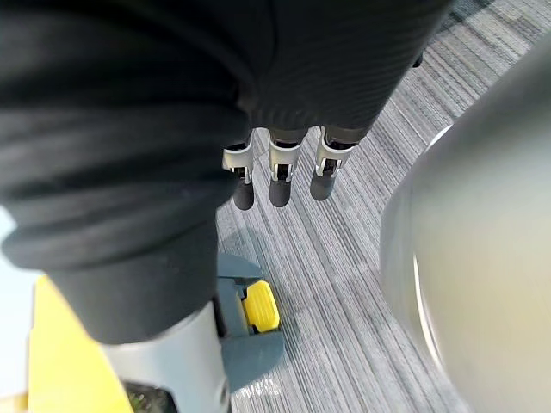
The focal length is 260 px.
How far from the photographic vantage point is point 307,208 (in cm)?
68.6

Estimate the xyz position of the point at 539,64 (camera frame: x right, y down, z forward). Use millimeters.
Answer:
(127, -71, 117)

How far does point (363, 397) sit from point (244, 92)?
64.5cm

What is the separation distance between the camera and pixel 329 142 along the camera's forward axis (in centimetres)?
12.3

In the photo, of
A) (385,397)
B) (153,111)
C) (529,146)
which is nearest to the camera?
(153,111)

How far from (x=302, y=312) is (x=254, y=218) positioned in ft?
0.972

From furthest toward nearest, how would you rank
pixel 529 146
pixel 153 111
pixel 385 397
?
pixel 385 397, pixel 529 146, pixel 153 111

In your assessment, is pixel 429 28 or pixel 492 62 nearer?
pixel 429 28

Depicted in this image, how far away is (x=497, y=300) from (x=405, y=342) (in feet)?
1.533

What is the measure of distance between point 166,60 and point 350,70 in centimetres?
4.1

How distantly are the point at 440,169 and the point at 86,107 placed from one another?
0.170 metres

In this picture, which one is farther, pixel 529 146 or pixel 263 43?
pixel 529 146

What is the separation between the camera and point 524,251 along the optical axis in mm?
113

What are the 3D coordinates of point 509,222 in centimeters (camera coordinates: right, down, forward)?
(11.0, 0.3, 11.8)

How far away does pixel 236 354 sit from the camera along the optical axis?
488 mm

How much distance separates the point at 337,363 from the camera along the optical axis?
22.35 inches

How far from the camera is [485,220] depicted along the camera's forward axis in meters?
0.126

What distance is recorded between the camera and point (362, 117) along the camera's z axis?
0.268 feet

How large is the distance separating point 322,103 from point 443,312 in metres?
0.143

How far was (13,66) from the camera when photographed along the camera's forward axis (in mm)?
34

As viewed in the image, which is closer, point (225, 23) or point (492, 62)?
point (225, 23)

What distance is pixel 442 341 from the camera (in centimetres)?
15.1

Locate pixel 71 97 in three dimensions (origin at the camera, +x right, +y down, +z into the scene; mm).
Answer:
(-28, -17, 37)
